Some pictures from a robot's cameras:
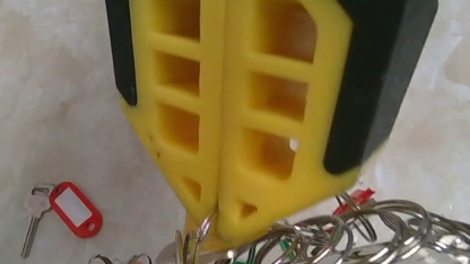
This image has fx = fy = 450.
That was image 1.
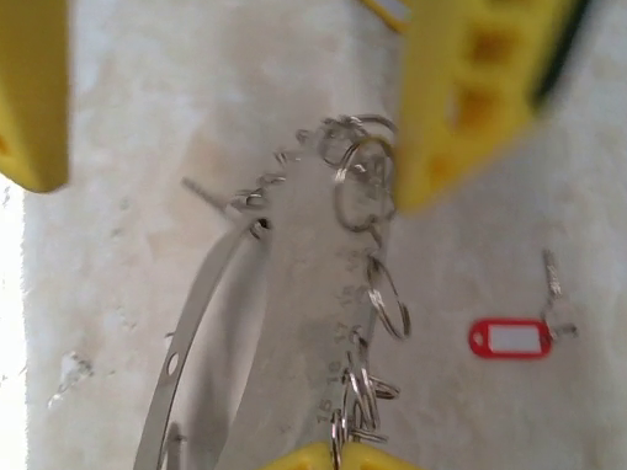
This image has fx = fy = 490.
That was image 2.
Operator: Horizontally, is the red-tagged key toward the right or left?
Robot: Right
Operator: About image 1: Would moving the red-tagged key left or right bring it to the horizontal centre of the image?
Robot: Right
